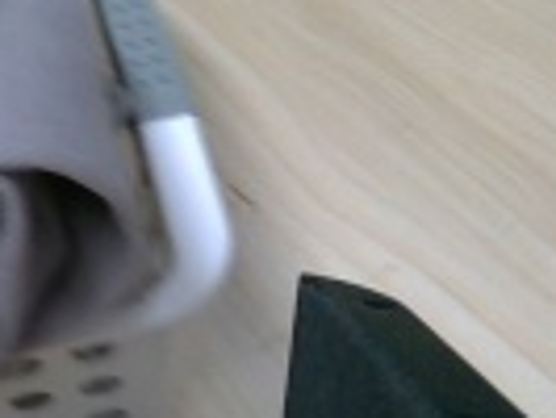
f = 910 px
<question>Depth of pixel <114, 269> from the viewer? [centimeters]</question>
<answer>I'd say 15.9cm.</answer>
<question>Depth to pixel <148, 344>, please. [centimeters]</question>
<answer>16.3cm from the camera.</answer>
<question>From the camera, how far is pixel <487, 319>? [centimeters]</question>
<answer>Close to 24.7cm.</answer>
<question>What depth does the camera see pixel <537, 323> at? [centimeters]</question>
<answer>It's about 24.7cm away.</answer>
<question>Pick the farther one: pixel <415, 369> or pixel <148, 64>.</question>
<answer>The more distant is pixel <148, 64>.</answer>
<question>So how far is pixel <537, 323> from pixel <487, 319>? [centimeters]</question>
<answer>That's roughly 1.2cm.</answer>
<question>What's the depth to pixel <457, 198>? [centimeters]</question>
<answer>That's 27.3cm.</answer>
